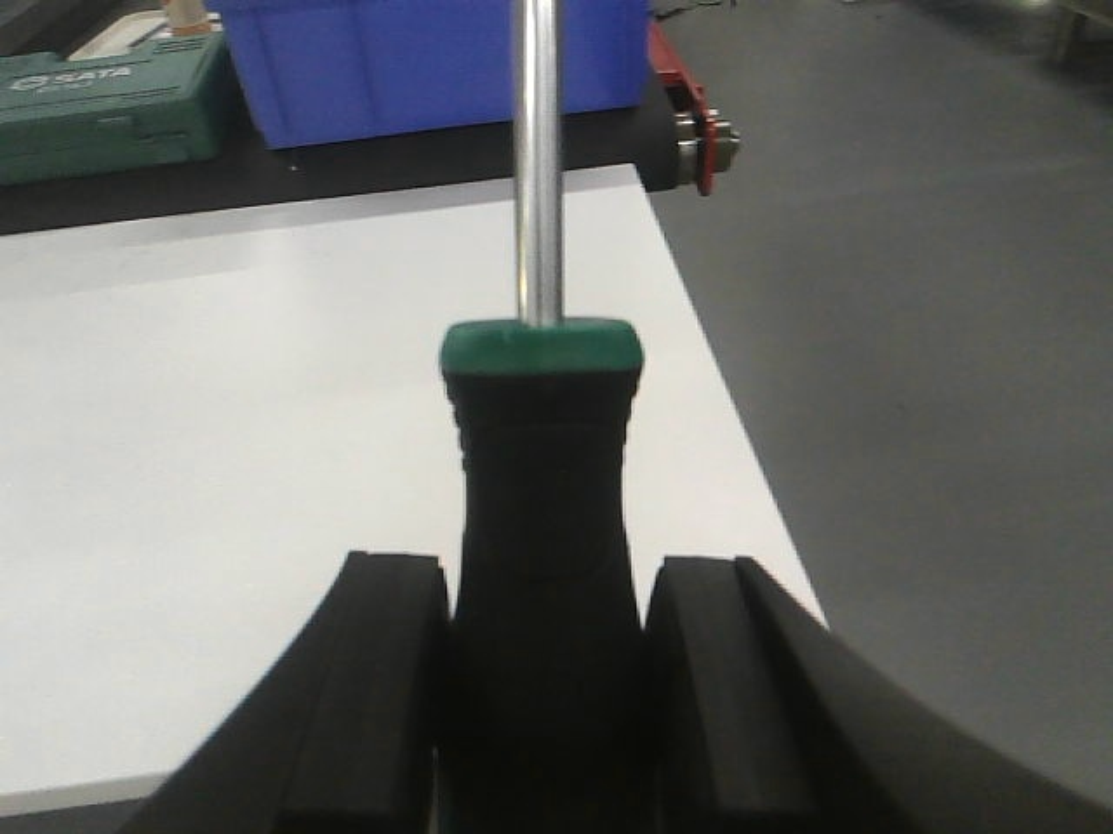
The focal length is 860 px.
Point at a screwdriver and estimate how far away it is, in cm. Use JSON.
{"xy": [543, 737], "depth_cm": 10.2}
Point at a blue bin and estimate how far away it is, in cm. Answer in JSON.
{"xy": [334, 70], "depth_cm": 94.7}
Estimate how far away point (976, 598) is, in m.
1.337
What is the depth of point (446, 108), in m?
0.986
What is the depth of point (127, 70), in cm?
103.7
